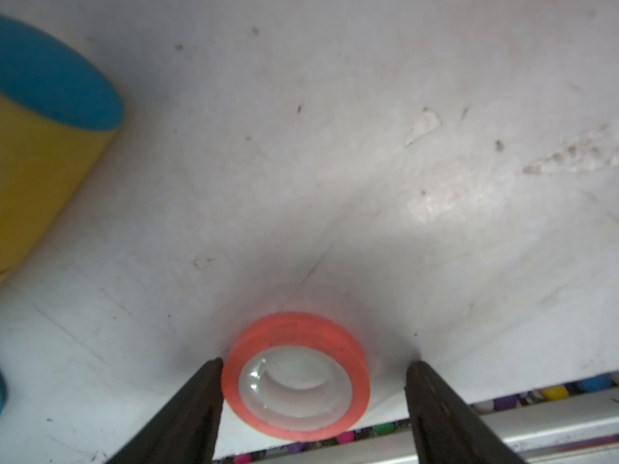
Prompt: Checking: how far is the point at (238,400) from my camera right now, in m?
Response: Approximately 0.097 m

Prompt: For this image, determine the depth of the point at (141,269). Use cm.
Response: Approximately 8.7 cm

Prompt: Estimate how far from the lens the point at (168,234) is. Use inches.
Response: Approximately 3.2 in

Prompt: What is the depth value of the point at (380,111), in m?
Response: Approximately 0.064 m

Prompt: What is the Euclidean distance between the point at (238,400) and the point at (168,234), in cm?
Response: Approximately 6.2 cm

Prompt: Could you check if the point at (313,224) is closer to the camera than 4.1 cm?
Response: No

